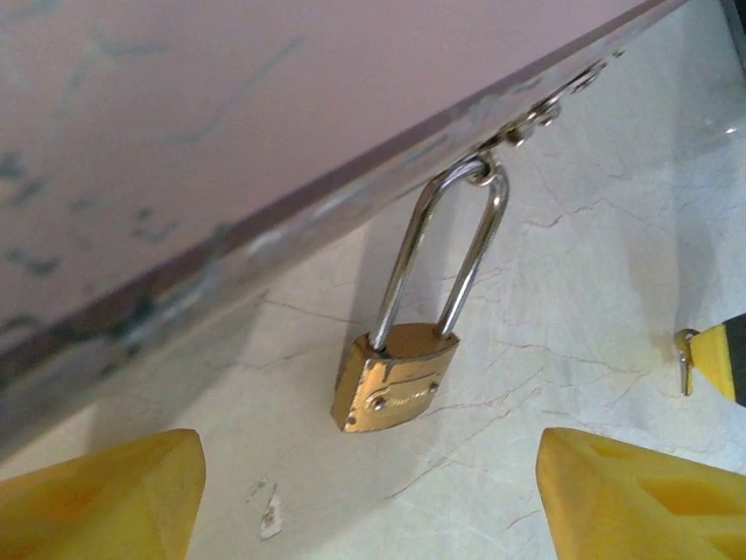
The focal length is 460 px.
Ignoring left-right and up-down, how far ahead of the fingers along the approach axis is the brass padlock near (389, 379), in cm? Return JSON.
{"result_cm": 2.0}

